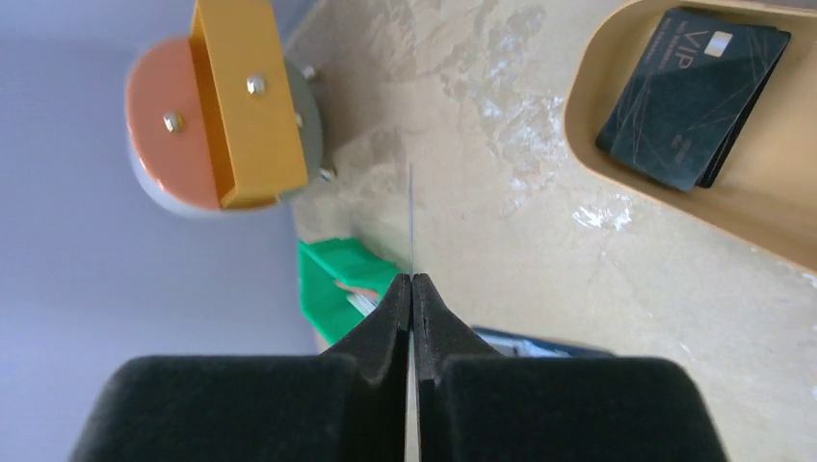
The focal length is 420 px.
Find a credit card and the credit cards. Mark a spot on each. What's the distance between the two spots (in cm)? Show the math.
Credit card: pixel (410, 206), depth ≈ 49.5 cm
Credit cards: pixel (693, 96), depth ≈ 22.6 cm
Gap across the image ≈ 16.3 cm
Depth gap = 49.5 - 22.6 = 26.9 cm
Distance = sqrt(gap across the image^2 + depth gap^2) = sqrt(16.3^2 + 26.9^2) = 31.5 cm
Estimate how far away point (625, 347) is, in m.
0.310
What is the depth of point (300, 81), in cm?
58.1
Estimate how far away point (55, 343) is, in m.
0.636
